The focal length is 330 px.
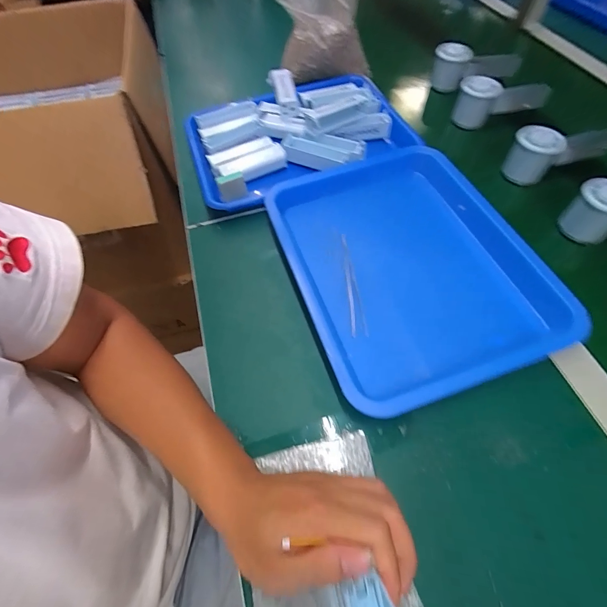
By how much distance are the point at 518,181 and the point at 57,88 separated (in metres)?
0.957

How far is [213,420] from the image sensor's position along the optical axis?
0.307 meters

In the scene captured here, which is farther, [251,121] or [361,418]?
[251,121]

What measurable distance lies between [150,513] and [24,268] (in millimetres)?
236

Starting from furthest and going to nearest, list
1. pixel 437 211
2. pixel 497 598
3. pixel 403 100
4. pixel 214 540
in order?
1. pixel 403 100
2. pixel 437 211
3. pixel 214 540
4. pixel 497 598

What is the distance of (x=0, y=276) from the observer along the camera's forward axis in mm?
216

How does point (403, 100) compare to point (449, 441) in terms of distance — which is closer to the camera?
point (449, 441)

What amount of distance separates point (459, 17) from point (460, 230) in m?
0.921

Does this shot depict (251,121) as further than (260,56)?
No

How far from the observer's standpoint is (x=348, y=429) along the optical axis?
0.315 metres

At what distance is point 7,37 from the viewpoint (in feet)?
2.192

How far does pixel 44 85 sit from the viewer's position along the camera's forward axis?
28.38 inches

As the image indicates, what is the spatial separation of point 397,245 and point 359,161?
134mm

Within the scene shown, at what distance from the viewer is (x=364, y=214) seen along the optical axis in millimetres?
460

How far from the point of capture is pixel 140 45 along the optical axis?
0.648 meters

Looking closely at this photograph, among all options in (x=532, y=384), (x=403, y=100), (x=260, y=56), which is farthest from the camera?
(x=260, y=56)

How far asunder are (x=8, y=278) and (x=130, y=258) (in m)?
0.497

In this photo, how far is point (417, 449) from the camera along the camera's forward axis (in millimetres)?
303

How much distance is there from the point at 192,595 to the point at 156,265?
0.563 metres

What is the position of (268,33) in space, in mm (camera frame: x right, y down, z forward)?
(-76, -597, 719)

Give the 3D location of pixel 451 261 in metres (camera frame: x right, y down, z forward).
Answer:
(0.195, -0.055, 0.429)

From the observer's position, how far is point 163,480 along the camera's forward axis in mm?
341

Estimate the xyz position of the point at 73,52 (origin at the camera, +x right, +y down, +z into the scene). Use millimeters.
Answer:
(-485, -530, 687)
